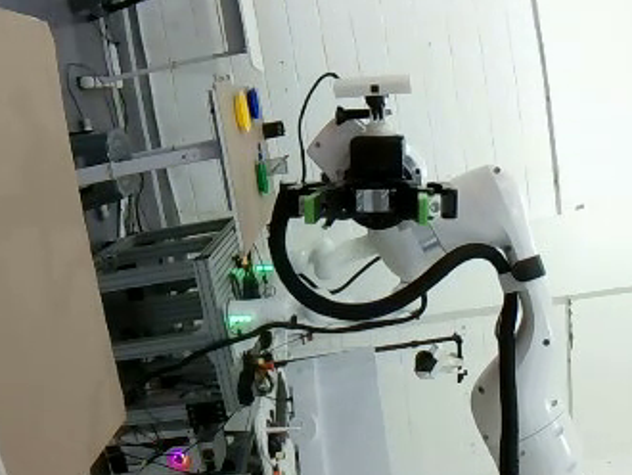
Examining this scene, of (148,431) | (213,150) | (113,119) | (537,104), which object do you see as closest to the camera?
(213,150)

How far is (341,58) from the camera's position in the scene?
13.233ft

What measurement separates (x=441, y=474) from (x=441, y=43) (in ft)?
8.772

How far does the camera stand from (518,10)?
12.634 ft

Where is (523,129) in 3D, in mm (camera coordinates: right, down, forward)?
(1222, -659, 3978)

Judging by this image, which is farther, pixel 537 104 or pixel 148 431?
pixel 537 104

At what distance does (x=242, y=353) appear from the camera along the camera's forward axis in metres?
2.776

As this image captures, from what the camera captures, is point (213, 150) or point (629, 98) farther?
point (629, 98)

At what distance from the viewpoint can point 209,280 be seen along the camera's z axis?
2.511 meters

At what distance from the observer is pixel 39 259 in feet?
2.617

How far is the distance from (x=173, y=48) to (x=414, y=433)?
9.172 feet

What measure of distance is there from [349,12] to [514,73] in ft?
3.356

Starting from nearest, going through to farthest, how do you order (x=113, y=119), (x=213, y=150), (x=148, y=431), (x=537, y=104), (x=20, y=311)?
(x=20, y=311), (x=213, y=150), (x=148, y=431), (x=113, y=119), (x=537, y=104)

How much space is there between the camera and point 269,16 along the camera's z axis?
402.6 cm

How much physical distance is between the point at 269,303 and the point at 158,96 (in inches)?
70.96

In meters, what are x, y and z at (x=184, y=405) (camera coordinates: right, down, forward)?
(-0.552, 0.696, 2.822)

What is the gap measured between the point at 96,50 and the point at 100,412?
3.103 metres

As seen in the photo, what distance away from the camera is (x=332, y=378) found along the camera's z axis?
8.359 ft

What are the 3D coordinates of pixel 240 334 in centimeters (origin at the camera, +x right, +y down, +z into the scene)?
(-28.6, 36.3, 260.6)

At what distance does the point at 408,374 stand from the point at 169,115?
2.134 m

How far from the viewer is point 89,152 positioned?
2570 mm

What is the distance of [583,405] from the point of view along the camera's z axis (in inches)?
165.86

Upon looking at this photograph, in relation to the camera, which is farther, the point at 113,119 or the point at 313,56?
the point at 313,56
